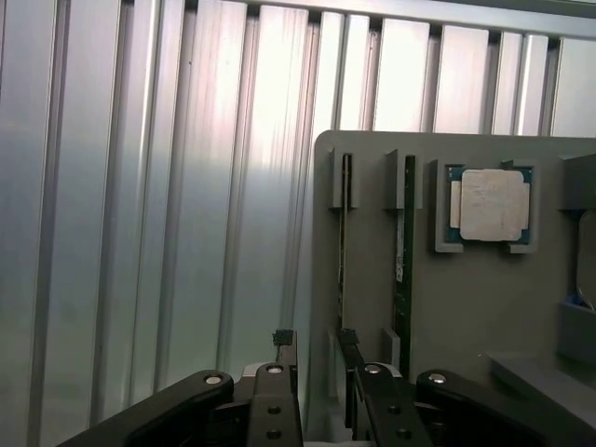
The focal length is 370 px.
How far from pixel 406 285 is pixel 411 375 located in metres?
0.068

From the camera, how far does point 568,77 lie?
9.52 inches

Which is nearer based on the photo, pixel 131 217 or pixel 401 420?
pixel 401 420

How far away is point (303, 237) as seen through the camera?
0.785 ft

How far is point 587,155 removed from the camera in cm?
21.6

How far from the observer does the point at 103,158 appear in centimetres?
23.5

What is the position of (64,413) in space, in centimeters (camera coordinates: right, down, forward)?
(-15.2, 12.2, 23.7)

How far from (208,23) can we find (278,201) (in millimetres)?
124

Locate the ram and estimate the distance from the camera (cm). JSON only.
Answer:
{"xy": [403, 251], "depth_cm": 21.4}

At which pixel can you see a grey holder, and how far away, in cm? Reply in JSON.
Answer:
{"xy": [465, 308], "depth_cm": 23.4}

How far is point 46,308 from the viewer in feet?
0.774

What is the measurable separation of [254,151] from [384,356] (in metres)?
0.153

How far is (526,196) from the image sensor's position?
8.73 inches

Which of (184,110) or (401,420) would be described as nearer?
(401,420)

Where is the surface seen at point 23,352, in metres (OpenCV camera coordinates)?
(-0.178, 0.081, 0.236)

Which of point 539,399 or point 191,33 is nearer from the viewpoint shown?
point 539,399

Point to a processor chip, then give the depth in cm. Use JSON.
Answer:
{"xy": [491, 205], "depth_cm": 22.0}

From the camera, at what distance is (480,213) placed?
0.722 ft

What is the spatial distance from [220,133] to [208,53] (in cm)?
5.3

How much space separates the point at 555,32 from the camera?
9.48 inches
